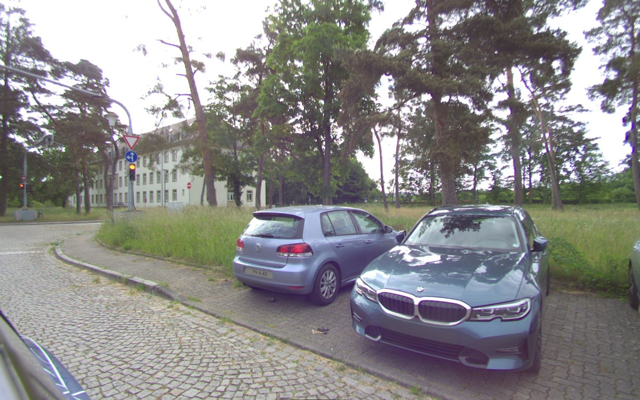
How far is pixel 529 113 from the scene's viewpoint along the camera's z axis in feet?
34.4

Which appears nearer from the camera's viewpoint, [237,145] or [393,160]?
[237,145]

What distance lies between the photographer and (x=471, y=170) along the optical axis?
10.9m

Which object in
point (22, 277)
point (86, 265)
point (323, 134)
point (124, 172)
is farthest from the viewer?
point (124, 172)

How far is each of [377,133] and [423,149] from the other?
45270 millimetres

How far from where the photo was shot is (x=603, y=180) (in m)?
79.0

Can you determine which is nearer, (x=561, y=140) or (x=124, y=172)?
(x=561, y=140)

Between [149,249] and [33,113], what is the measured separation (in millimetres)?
33971

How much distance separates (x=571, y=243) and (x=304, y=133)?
19681 millimetres

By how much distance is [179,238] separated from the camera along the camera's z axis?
909cm

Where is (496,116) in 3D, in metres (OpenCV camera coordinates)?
(5.72, -2.52, 10.49)

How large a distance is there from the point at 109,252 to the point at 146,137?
40.8ft

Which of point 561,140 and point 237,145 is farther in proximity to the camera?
point 561,140

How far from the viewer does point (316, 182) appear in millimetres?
25797

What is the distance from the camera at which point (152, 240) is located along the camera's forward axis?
10.1 m

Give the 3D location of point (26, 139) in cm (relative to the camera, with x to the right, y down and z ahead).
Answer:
(-2743, -549, 3158)

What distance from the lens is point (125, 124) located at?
119ft

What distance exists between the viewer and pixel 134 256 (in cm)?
938

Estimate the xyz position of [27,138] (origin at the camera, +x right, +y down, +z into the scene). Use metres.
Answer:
(-27.29, -5.59, 31.51)

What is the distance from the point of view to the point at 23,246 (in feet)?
44.0

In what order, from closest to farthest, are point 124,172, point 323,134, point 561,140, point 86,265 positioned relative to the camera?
point 86,265 → point 323,134 → point 561,140 → point 124,172

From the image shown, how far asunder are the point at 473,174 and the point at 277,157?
48.3 meters

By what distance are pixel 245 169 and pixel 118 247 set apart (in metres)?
21.8
